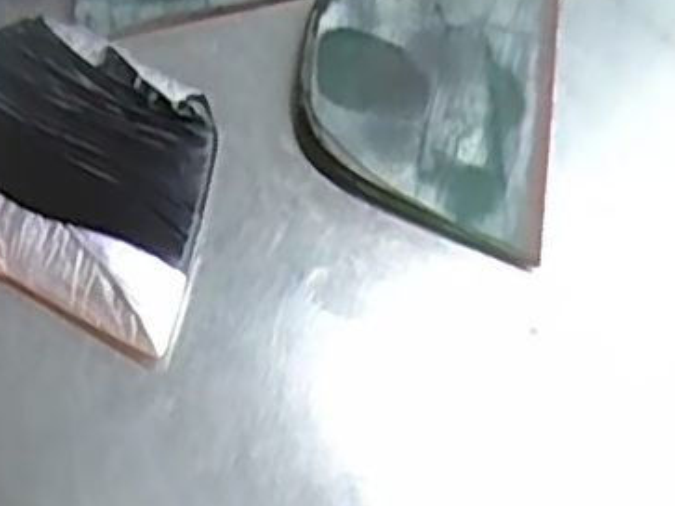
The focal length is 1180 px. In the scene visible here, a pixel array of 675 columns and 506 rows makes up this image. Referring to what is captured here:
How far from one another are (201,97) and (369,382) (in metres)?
0.077

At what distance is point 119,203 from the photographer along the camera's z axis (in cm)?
26.4

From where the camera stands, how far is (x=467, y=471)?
0.848ft

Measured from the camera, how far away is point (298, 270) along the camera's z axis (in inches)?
10.52

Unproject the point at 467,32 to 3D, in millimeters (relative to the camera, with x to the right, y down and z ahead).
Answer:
(30, -52, 285)

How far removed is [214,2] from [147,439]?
0.109 m

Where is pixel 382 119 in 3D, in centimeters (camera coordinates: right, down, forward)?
(1.0, -3.0, 27.4)

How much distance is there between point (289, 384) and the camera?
0.257 meters

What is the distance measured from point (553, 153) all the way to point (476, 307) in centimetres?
4.2

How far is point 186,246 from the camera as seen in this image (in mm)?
263

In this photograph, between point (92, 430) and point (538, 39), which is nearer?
point (92, 430)

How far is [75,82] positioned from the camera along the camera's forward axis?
269 mm

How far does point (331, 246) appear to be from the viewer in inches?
10.60

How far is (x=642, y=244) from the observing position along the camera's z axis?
0.282 meters

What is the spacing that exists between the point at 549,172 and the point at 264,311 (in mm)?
75

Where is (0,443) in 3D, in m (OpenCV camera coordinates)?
(-0.072, 0.041, 0.249)

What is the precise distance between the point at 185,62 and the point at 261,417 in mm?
89

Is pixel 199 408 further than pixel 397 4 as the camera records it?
No

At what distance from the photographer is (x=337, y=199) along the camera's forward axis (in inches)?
10.79

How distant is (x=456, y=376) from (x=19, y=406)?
3.79 inches

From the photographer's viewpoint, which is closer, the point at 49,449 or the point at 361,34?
the point at 49,449
